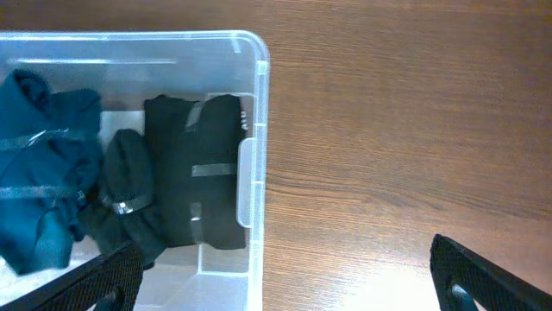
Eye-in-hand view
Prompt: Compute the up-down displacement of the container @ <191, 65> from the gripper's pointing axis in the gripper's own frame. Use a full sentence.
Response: The up/down move of the end effector in its own frame that lines it up with the container is 32 mm up.

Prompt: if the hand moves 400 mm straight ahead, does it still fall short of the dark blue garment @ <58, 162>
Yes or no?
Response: No.

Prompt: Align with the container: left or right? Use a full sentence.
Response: To bring the tool in line with the container, nudge it left.

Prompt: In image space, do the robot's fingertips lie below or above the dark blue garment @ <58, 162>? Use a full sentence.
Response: In the photo, the robot's fingertips are below the dark blue garment @ <58, 162>.

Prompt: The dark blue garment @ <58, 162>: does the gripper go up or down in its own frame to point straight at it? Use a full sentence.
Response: In the gripper's frame, pointing straight at the dark blue garment @ <58, 162> requires the gripper to move down.

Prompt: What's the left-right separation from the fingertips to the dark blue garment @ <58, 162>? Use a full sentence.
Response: Taken left-right from the claw, the dark blue garment @ <58, 162> is located 247 mm to the left.

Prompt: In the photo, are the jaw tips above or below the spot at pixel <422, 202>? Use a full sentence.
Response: The jaw tips appear below the spot at pixel <422, 202> in the photo.

